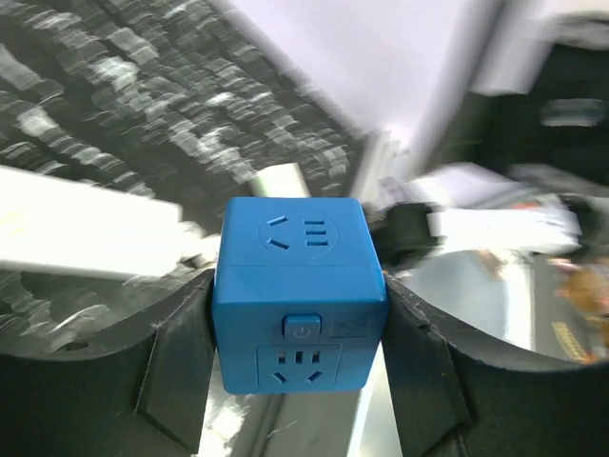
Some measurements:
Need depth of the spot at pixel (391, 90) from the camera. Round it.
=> roughly 28in
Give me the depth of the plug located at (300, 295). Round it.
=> roughly 5in
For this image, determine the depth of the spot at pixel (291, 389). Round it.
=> roughly 6in
